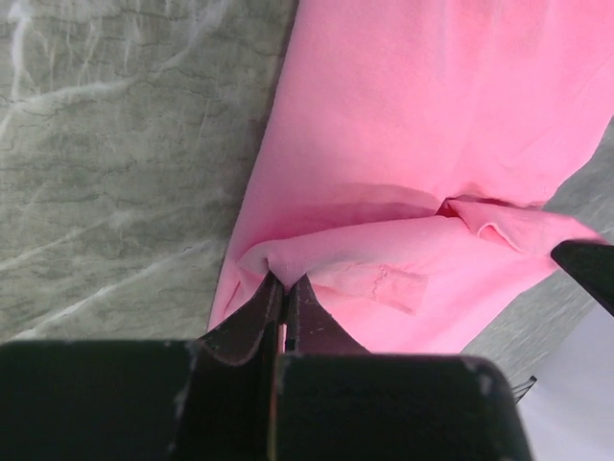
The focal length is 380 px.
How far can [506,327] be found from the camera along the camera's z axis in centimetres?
42.0

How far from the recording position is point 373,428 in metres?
0.03

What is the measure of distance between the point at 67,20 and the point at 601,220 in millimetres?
453

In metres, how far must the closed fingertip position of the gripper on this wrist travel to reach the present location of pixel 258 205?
0.03

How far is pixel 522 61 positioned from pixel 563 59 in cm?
3.0

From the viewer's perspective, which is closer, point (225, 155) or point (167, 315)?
point (225, 155)

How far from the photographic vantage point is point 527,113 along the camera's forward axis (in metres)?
0.20

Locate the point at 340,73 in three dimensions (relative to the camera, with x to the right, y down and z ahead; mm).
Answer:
(13, -59, 139)

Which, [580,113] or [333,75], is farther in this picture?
[580,113]

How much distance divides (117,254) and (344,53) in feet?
0.37

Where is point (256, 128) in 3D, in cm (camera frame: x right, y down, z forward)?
(-1.8, -3.8, 13.8)

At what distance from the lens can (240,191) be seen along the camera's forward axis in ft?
0.49

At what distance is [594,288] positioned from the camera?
23.2cm

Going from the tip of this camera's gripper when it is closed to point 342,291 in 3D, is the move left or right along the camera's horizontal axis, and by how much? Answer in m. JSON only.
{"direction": "right", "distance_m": 0.024}

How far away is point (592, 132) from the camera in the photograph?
0.23 meters

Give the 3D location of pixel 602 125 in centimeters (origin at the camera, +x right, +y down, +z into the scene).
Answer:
(18.0, -6.5, 22.5)

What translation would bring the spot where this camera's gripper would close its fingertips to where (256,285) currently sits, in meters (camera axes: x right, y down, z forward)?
(-0.015, 0.004, 0.009)

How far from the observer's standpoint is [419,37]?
143mm

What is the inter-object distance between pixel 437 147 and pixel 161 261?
0.437ft

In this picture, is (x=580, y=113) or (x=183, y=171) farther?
(x=580, y=113)

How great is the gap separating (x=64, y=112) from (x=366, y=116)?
0.11 meters

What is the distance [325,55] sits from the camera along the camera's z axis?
13.3 cm

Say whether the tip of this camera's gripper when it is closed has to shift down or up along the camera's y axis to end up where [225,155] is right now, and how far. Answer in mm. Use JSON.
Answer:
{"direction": "up", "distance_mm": 46}

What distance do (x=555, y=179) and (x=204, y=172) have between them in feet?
0.71

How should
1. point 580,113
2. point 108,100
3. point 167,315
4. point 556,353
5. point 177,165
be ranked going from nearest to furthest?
point 108,100
point 177,165
point 167,315
point 580,113
point 556,353

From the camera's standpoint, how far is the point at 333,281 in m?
0.17

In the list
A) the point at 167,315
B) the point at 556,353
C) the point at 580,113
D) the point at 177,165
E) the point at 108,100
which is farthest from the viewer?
the point at 556,353
